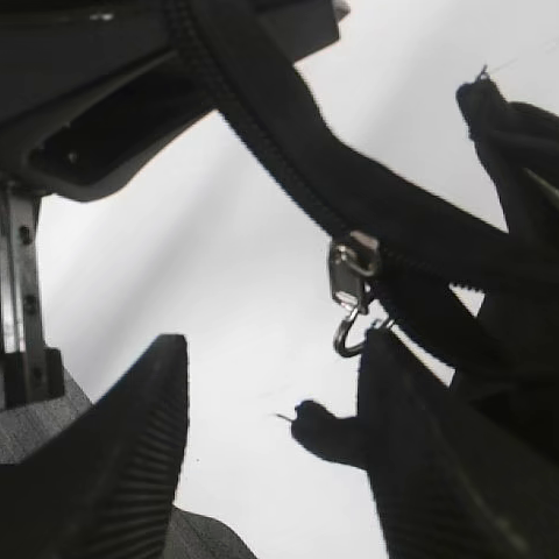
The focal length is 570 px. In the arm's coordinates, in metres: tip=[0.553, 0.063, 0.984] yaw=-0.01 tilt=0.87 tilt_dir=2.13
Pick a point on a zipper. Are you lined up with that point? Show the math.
Zipper: pixel (288, 140)
Going straight down, the gripper lands at: (481, 401)
Error right in the image ≈ 0.018 m, ignoring height (the point only appears left of the landing spot because of the viewpoint)
Error up in the image ≈ 0.040 m
Image right, in the arm's axes = (cos(yaw), sin(yaw)) = (cos(-0.01), sin(-0.01)) = (1.000, -0.010)
Image up, in the arm's axes = (-sin(yaw), cos(yaw)) = (0.010, 1.000)
Move = error right × image right + error up × image up = 0.018 × (1.000, -0.010) + 0.040 × (0.010, 1.000) = (0.018, 0.040) m
Target = tip + move = (0.553, 0.063) + (0.018, 0.040) = (0.571, 0.103) m
Distance to move = √(0.018² + 0.040²) = 0.044 m
Lined up (within 0.02 m)? 0.044 ≥ 0.02, so no
